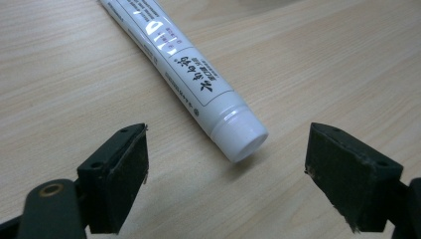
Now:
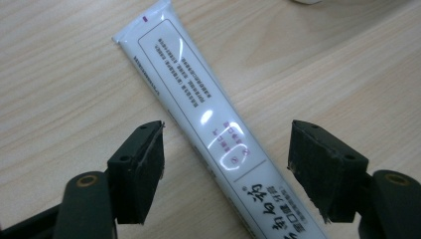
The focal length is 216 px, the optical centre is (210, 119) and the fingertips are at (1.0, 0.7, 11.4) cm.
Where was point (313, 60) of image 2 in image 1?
[242, 19]
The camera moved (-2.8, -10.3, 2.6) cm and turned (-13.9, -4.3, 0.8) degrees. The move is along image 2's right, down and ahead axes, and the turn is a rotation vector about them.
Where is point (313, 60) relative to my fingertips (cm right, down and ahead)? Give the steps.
Match in image 1: (242, 19)
Lens distortion: small
Corrected for the turn = (242, 19) rotated by (13.9, 4.3, -0.8) degrees = (264, -57)
Shift in y = -57 − 60 = -117 px
Pixels from centre = -57 − 119 = -176 px
Depth = (focal length × move down − pixels from centre × move ahead) ÷ shift = (216 × (-10.3) − (-176) × 2.6) ÷ (-117) = (-2224.8 − (-457.6)) ÷ (-117) = -1767.2 ÷ (-117) = 15.1 cm
Right of the camera = (x − centre x) × depth ÷ focal length = (313 − 210) × 15.1 ÷ 216 = 7.2 cm
Down from the camera = (y − centre y) × depth ÷ focal length = (60 − 119) × 15.1 ÷ 216 = -4.1 cm
From the fingertips = (right, down, depth) − fingertips = (7.2, -4.1, 15.1) − (1.0, 0.7, 11.4) = (6.2, -4.8, 3.7) cm
Would the fingertips close on that exact spot? no
